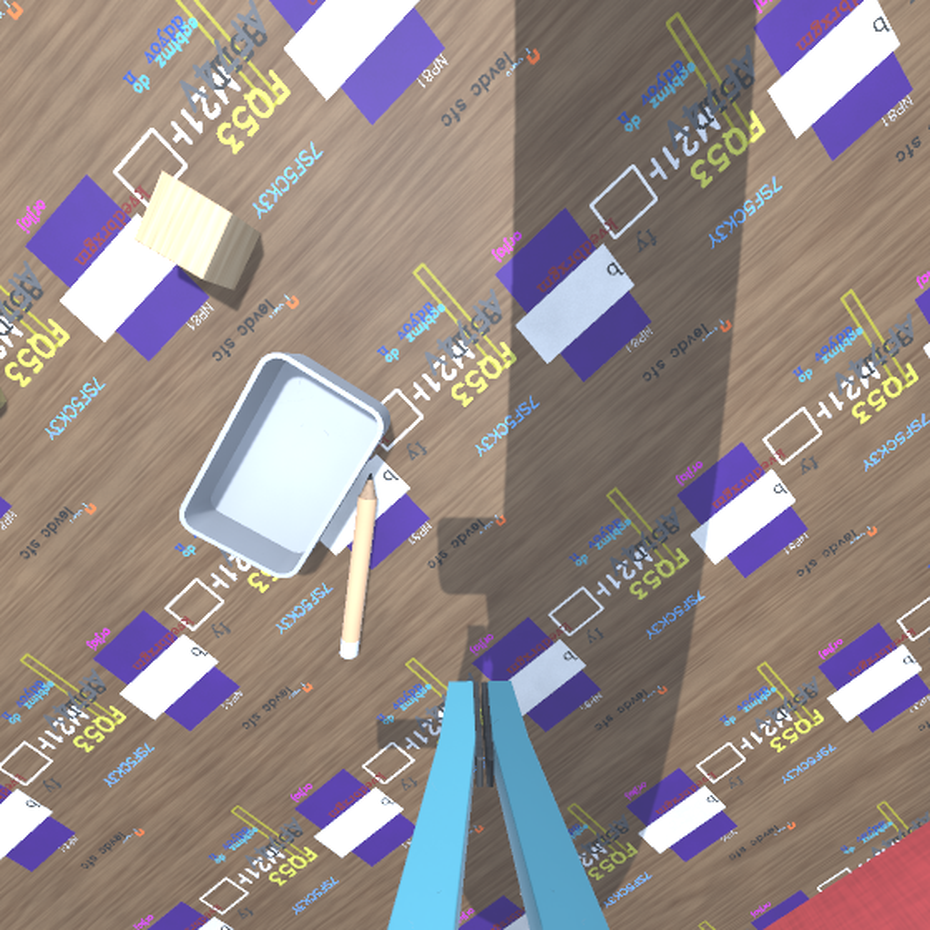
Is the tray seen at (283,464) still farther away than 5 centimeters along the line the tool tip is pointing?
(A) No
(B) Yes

B

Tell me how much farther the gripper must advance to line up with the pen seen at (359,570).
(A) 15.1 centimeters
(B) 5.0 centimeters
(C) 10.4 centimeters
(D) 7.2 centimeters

C

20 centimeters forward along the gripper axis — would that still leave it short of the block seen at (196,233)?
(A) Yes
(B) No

B

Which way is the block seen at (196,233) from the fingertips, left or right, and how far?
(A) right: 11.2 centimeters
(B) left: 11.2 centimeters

B

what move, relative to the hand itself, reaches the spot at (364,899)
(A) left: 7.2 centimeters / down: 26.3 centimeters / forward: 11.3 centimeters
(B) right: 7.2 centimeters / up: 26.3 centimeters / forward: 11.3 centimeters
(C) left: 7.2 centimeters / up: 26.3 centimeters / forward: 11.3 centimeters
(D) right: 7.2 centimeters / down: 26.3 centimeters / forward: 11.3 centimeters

A

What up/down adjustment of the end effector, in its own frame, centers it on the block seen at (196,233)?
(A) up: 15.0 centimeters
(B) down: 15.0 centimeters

A

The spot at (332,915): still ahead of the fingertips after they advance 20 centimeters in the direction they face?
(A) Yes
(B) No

B

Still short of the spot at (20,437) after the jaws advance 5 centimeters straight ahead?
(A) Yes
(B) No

A

